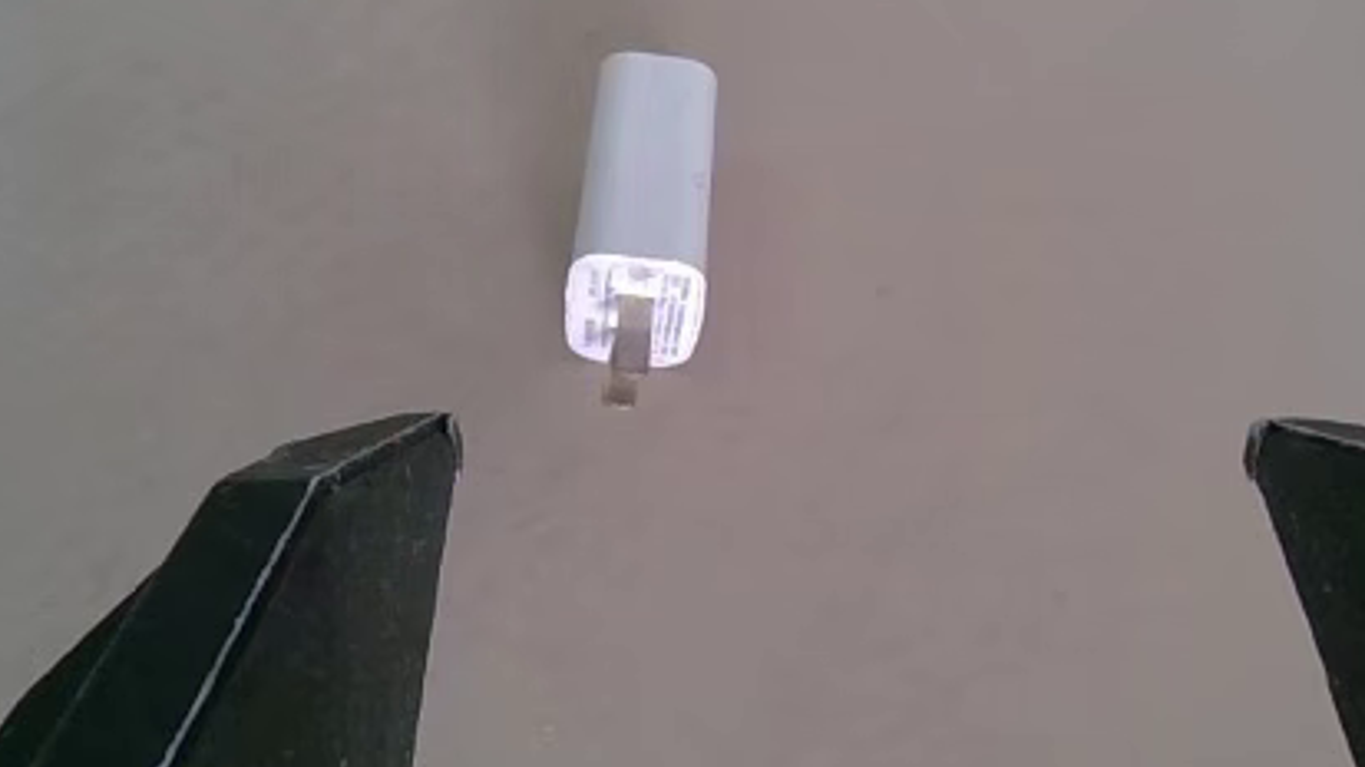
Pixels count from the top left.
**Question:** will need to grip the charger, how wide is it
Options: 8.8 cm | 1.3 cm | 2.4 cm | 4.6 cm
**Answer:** 2.4 cm

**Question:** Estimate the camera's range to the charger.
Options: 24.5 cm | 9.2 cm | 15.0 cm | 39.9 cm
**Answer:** 24.5 cm

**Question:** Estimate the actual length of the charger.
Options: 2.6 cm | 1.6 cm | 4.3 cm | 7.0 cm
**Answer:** 7.0 cm

